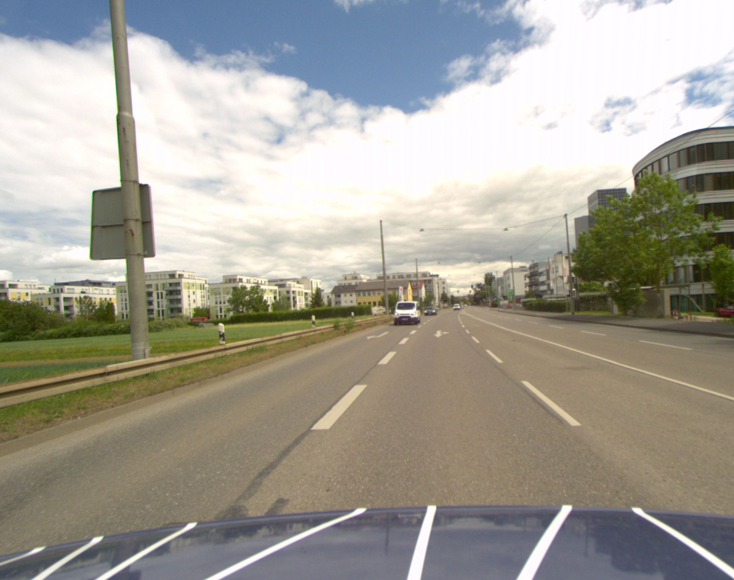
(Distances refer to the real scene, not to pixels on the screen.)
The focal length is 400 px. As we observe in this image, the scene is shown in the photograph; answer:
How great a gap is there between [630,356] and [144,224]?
12600 millimetres

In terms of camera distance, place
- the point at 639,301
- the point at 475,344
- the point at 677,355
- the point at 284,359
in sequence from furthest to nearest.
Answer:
the point at 639,301 > the point at 475,344 > the point at 284,359 > the point at 677,355

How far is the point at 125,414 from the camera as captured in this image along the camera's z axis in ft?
22.6

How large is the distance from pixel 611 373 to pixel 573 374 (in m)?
0.83

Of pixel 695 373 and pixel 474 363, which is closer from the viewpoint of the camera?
pixel 695 373

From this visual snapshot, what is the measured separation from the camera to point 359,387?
8.53 metres

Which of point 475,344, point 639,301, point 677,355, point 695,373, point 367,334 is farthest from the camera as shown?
point 639,301

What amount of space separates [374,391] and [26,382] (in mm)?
22519

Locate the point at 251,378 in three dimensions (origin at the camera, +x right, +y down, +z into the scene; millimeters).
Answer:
(-2712, 2216, 10417)

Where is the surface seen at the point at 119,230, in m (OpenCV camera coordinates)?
(-4.98, -1.19, 9.36)

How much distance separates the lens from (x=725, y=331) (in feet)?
46.9

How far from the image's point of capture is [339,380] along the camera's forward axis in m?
9.56

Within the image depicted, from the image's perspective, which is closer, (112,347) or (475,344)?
(475,344)

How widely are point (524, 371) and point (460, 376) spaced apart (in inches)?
67.0

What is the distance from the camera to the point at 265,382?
989cm

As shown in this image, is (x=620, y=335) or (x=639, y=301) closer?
(x=620, y=335)

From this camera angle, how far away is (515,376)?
28.7ft

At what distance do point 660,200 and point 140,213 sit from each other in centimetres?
2891

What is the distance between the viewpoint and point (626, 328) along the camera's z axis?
2033cm

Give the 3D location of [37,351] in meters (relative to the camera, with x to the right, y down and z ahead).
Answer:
(-36.21, 7.17, 51.97)

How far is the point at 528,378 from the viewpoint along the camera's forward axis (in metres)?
8.30

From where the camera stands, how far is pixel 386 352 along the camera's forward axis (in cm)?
1474

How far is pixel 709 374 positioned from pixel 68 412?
11.7 meters
